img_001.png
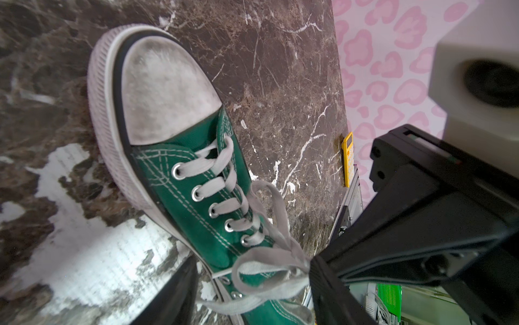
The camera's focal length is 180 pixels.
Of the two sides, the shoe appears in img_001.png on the left.
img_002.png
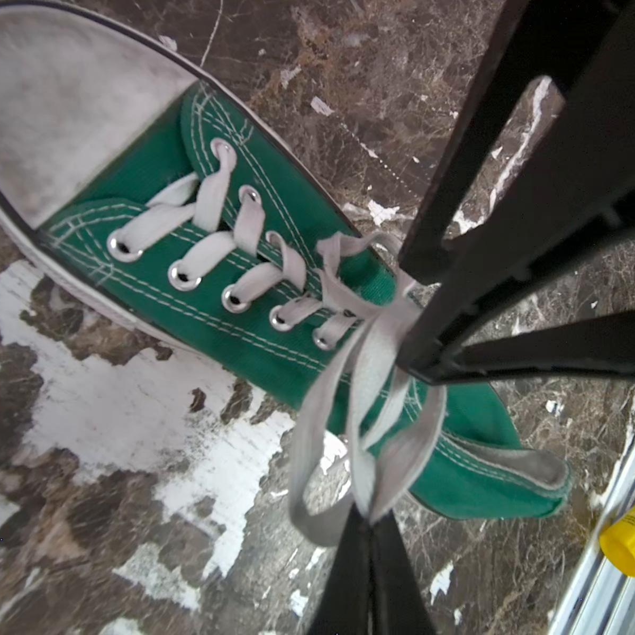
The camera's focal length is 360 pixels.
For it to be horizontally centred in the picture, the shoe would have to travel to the right.
